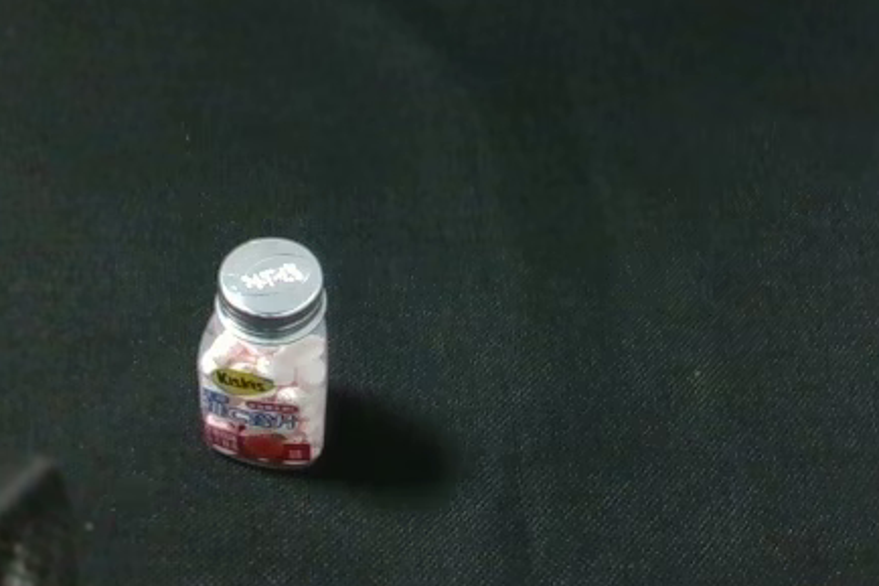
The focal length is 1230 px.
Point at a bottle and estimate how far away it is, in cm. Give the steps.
Position in the image: (264, 349)
Endpoints: (199, 353), (327, 353)
Apparent size = 327 - 199 = 128 px
Physical size: about 4.0 cm
Depth = focal length * physical size / apparent size = 1230 * 4.0 / 128 = 38.4 cm
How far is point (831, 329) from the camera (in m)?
0.502
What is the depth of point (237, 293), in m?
0.363
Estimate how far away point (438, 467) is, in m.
0.431
